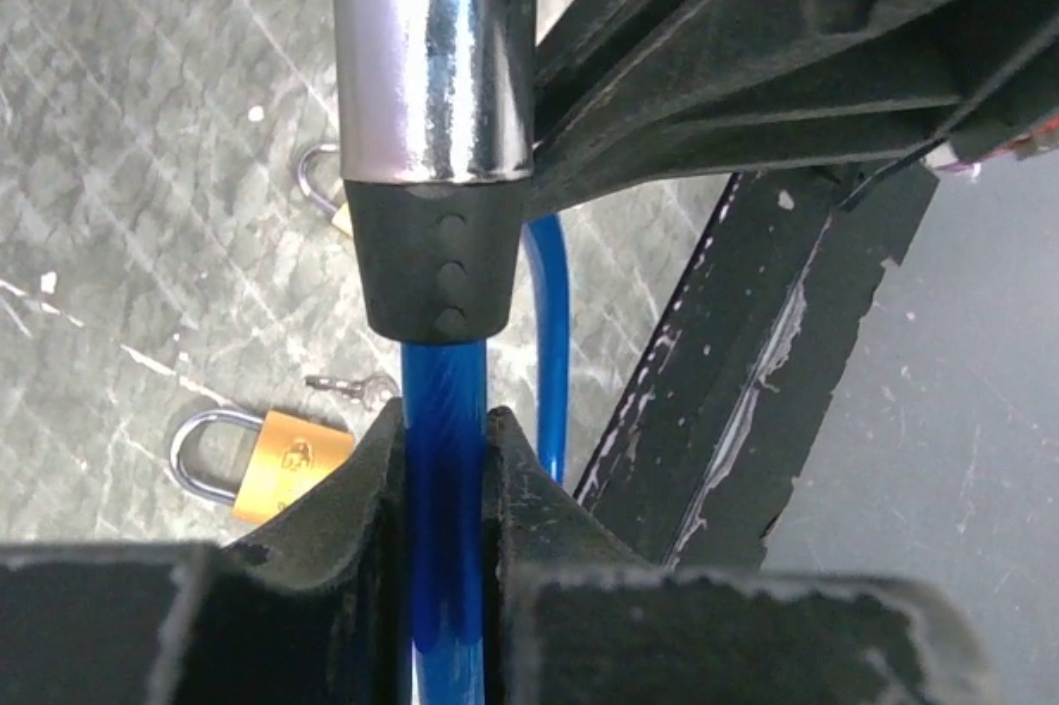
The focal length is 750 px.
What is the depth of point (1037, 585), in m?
0.48
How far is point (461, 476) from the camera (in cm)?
10.8
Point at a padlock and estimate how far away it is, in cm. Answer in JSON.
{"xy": [290, 452], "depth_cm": 32.0}
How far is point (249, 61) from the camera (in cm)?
33.3
